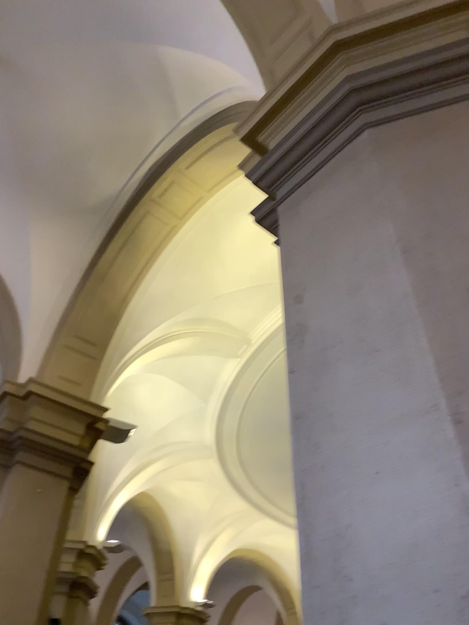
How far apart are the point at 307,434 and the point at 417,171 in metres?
1.09

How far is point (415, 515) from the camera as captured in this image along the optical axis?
1278mm

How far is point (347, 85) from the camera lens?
2.45m

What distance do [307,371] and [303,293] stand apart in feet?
1.22

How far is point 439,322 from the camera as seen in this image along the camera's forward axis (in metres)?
1.52

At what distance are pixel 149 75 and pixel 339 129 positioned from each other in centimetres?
282

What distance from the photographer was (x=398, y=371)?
1531mm

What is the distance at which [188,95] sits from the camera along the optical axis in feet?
15.5

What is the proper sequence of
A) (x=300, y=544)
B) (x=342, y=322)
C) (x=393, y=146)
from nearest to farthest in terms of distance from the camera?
(x=300, y=544), (x=342, y=322), (x=393, y=146)

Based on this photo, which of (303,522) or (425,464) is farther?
(303,522)

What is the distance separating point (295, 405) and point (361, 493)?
1.46 ft

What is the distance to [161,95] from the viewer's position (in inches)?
191

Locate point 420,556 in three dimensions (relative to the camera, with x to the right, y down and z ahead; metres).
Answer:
(0.43, 0.58, 1.22)

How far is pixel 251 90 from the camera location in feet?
12.8

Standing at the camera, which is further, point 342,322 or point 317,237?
point 317,237

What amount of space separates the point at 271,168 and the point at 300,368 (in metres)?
1.26

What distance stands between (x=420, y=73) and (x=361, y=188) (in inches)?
26.0

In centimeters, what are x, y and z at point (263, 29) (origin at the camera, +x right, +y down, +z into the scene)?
(19, -185, 342)

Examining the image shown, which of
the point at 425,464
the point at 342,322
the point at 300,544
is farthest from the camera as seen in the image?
the point at 342,322

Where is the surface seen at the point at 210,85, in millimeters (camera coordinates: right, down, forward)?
(-214, -1902, 4391)

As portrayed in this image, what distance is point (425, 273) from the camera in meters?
1.66

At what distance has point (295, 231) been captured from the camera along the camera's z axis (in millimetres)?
2389

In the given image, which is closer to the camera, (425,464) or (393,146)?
(425,464)
